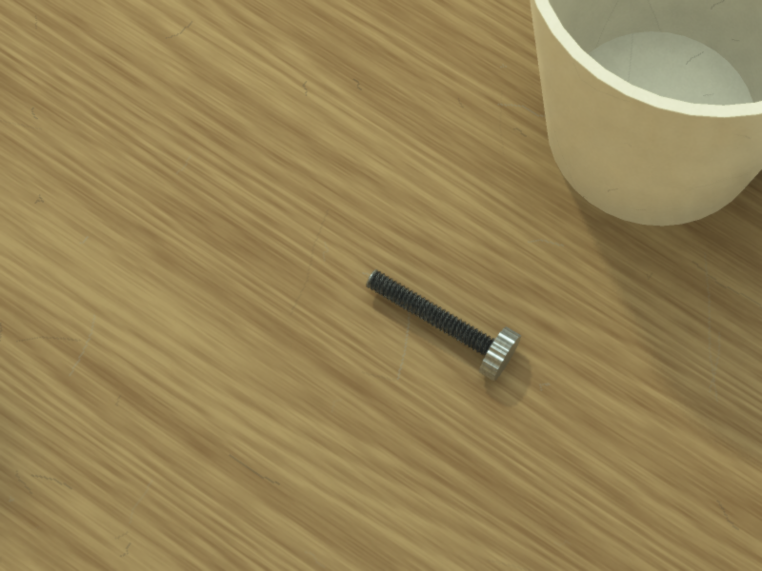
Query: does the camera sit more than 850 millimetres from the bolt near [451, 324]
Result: No.
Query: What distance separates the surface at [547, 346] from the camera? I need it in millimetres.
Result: 514 millimetres.
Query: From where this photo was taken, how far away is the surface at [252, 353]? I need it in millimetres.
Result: 513 millimetres.
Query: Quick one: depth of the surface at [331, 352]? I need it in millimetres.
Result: 514 millimetres.
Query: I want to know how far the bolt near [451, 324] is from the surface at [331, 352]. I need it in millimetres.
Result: 34 millimetres.
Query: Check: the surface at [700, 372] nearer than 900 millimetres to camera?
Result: Yes.
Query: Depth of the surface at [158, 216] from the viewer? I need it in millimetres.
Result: 528 millimetres.
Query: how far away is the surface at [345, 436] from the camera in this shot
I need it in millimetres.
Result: 505 millimetres.
